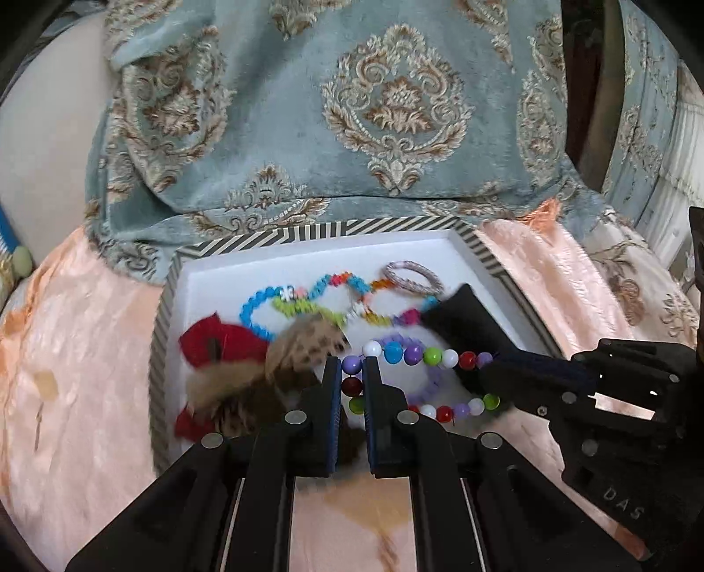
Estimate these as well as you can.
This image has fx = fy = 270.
striped tray position in the image: (308,230)
the surface at (350,197) camera distance: 33.7 centimetres
